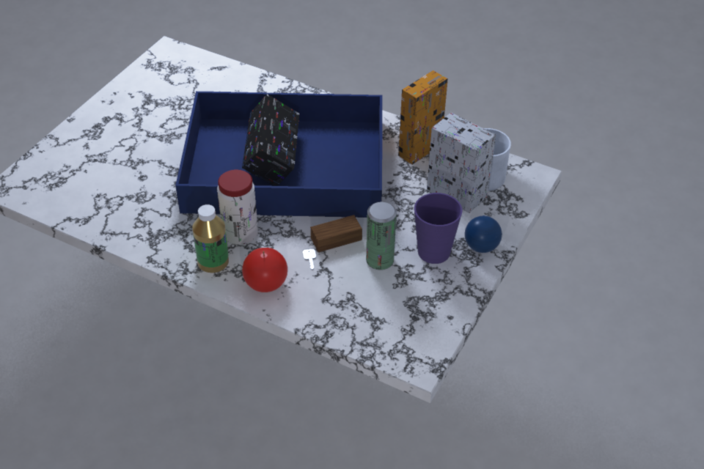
Q: Distance from the box at [271, 141] to the point at [323, 341]? [metres] Return JSON.
A: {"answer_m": 0.5}
Q: how far is the jar at [237, 206] from the cup at [436, 236] in real life
[metres] Return JSON.
A: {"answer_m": 0.4}
Q: Compute the depth of the block at [336, 233] in camera coordinates. [metres] Return JSON.
A: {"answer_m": 1.9}
